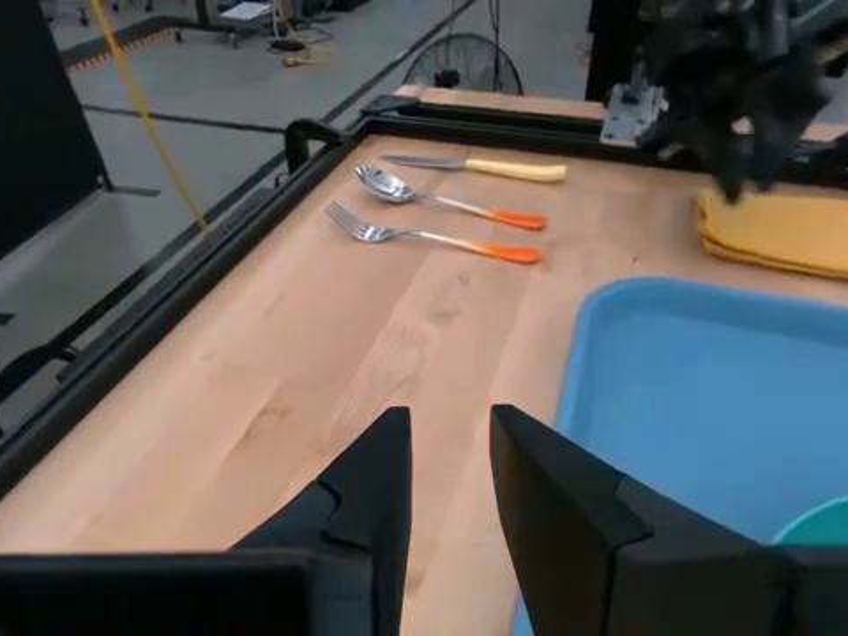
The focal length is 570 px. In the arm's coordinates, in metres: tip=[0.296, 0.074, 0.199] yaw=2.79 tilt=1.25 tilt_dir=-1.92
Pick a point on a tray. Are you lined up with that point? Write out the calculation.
Tray: at (762, 400)
Spot straight below the gripper: below the picture
Offset right in the picture: about 0.230 m
Offset up in the picture: about 0.189 m
Picture right, in the arm's axes = (cos(yaw), sin(yaw)) = (cos(2.79), sin(2.79)) = (-0.939, 0.344)
Picture up, in the arm's axes = (-sin(yaw), cos(yaw)) = (-0.344, -0.939)
Move = offset right * picture right + offset up * picture up = 0.230 * (-0.939, 0.344) + 0.189 * (-0.344, -0.939) = (-0.281, -0.098) m
New position = tip + move = (0.296, 0.074) + (-0.281, -0.098) = (0.015, -0.024) m
Length of the move = sqrt((-0.281)^2 + (-0.098)^2) = 0.298 m
Lined up (within 0.02 m)? 0.298 >= 0.02, so no
